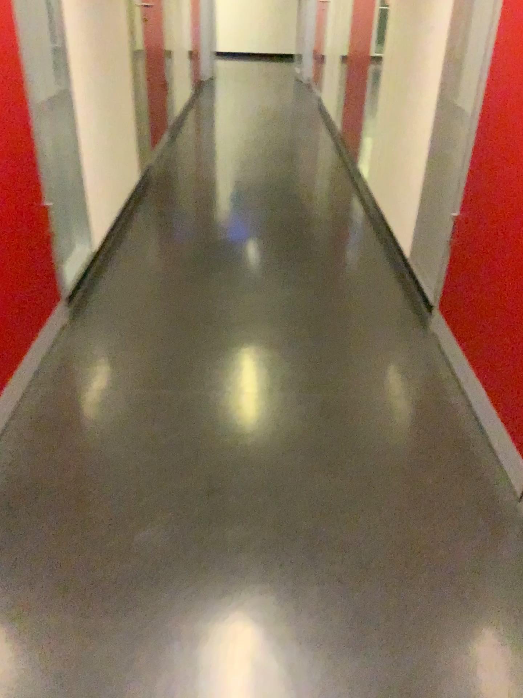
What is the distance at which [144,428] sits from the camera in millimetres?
1827

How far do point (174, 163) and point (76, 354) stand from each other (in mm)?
2729

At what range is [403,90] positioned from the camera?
115 inches

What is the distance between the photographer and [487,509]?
1579 millimetres

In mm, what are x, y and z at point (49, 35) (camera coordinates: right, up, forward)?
(-838, 1212, 2312)

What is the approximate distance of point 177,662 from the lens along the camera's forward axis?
119cm

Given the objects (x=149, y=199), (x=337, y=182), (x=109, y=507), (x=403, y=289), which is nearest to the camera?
(x=109, y=507)

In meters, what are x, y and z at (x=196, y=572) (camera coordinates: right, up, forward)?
(-0.15, -0.54, 1.38)

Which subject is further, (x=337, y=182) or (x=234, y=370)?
(x=337, y=182)

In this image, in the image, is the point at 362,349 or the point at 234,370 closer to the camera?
the point at 234,370

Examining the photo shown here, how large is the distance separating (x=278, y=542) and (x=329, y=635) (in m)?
0.26

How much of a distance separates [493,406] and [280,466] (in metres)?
0.69

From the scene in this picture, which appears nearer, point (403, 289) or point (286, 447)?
point (286, 447)

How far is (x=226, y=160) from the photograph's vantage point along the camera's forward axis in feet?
15.1

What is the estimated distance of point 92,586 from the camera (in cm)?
134

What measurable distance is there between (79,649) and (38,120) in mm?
2052

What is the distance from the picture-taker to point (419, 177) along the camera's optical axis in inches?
103

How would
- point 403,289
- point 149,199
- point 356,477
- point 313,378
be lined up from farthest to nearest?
point 149,199 > point 403,289 > point 313,378 > point 356,477

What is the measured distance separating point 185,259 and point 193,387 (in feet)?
3.70

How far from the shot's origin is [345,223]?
11.4 ft

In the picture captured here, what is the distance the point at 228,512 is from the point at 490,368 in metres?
0.93

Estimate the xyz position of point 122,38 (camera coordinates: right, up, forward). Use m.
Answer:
(-0.76, 1.67, 3.21)

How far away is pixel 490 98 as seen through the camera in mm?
1819
